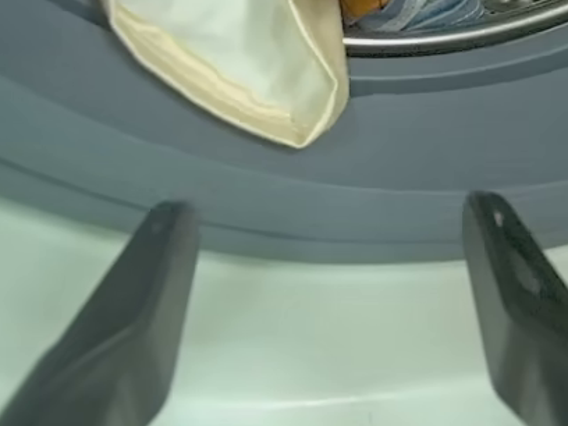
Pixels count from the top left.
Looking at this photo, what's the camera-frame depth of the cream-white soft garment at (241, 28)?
about 18.2cm
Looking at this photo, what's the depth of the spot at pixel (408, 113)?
about 19.5cm
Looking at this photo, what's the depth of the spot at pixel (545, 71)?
about 20.4cm
